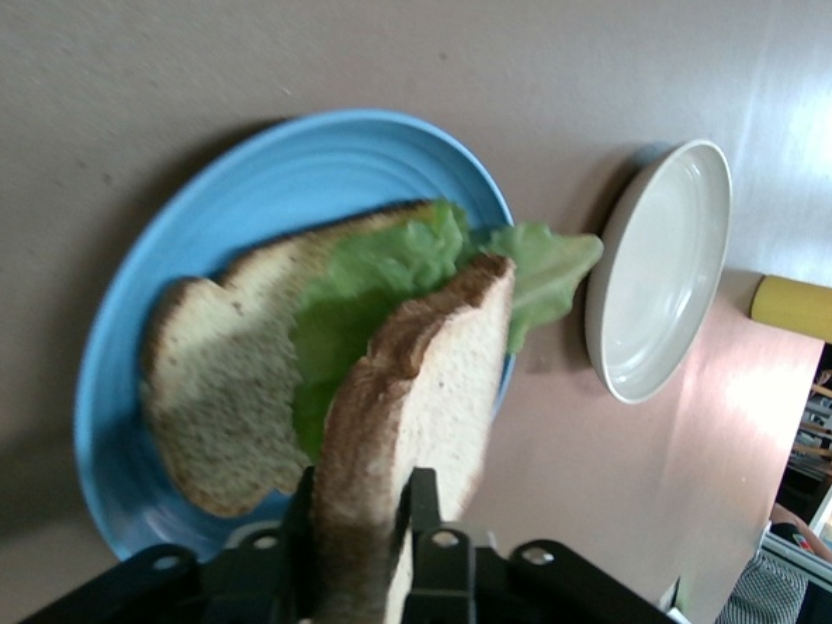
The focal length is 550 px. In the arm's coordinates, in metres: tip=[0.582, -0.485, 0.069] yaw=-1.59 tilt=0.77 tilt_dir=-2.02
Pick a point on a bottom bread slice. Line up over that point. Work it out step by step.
Bottom bread slice: pixel (225, 387)
Spot straight below the gripper: (299, 438)
Error right in the picture: about -0.017 m
Error up in the picture: about 0.022 m
Picture right, in the arm's axes = (cos(yaw), sin(yaw)) = (cos(-1.59), sin(-1.59)) = (-0.019, -1.000)
Picture up, in the arm's axes = (-sin(yaw), cos(yaw)) = (1.000, -0.019)
Move = error right * picture right + error up * picture up = -0.017 * (-0.019, -1.000) + 0.022 * (1.000, -0.019) = (0.022, 0.017) m
Goal = tip + move = (0.582, -0.485) + (0.022, 0.017) = (0.604, -0.468) m
Distance to move = sqrt(0.022^2 + 0.017^2) = 0.028 m
Lined up to begin with (within 0.02 m)? 0.028 >= 0.02, so no
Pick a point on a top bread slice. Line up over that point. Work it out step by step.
Top bread slice: pixel (423, 413)
Spot straight below the gripper: (299, 438)
Error right in the picture: about 0.015 m
Error up in the picture: about 0.027 m
Picture right, in the arm's axes = (cos(yaw), sin(yaw)) = (cos(-1.59), sin(-1.59)) = (-0.019, -1.000)
Picture up, in the arm's axes = (-sin(yaw), cos(yaw)) = (1.000, -0.019)
Move = error right * picture right + error up * picture up = 0.015 * (-0.019, -1.000) + 0.027 * (1.000, -0.019) = (0.027, -0.016) m
Goal = tip + move = (0.582, -0.485) + (0.027, -0.016) = (0.609, -0.501) m
Distance to move = sqrt(0.027^2 + (-0.016)^2) = 0.031 m
Lined up to begin with (within 0.02 m)? 0.031 >= 0.02, so no
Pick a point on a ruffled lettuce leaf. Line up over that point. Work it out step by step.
Ruffled lettuce leaf: pixel (373, 293)
Spot straight below the gripper: (299, 438)
Error right in the picture: about 0.035 m
Error up in the picture: about 0.046 m
Picture right, in the arm's axes = (cos(yaw), sin(yaw)) = (cos(-1.59), sin(-1.59)) = (-0.019, -1.000)
Picture up, in the arm's axes = (-sin(yaw), cos(yaw)) = (1.000, -0.019)
Move = error right * picture right + error up * picture up = 0.035 * (-0.019, -1.000) + 0.046 * (1.000, -0.019) = (0.045, -0.036) m
Goal = tip + move = (0.582, -0.485) + (0.045, -0.036) = (0.627, -0.521) m
Distance to move = sqrt(0.045^2 + (-0.036)^2) = 0.058 m
Lined up to begin with (within 0.02 m)? 0.058 >= 0.02, so no
